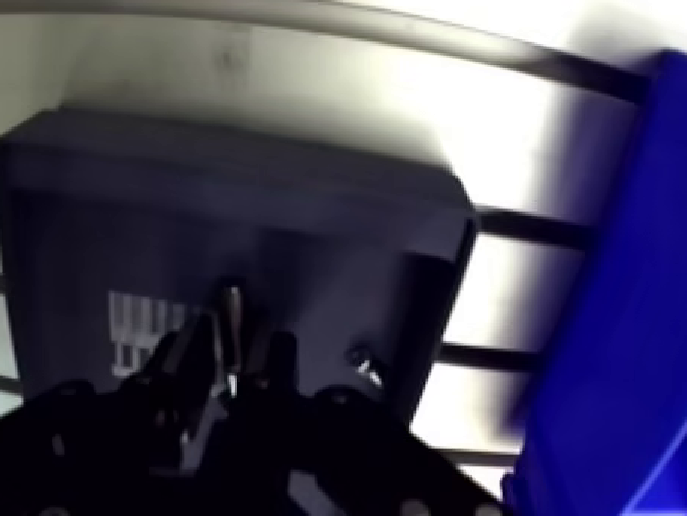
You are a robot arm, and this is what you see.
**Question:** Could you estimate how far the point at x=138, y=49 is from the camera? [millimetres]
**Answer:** 147

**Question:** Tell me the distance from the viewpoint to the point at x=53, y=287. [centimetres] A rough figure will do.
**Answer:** 17

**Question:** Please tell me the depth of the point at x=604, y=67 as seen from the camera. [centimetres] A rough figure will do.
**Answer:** 15

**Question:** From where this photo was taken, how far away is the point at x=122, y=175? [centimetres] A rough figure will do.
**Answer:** 13

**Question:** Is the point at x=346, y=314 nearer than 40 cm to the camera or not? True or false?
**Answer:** True.

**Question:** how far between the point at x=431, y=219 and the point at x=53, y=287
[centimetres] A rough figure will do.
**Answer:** 12

